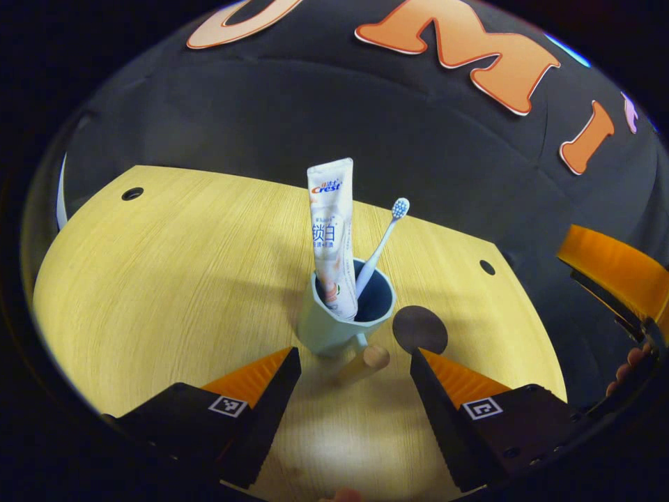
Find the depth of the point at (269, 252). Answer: approx. 317 millimetres
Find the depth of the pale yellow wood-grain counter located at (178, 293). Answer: approx. 222 millimetres
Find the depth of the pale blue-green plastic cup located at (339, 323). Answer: approx. 153 millimetres
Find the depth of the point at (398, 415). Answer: approx. 173 millimetres
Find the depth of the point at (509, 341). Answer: approx. 287 millimetres
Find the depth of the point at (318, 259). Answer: approx. 170 millimetres
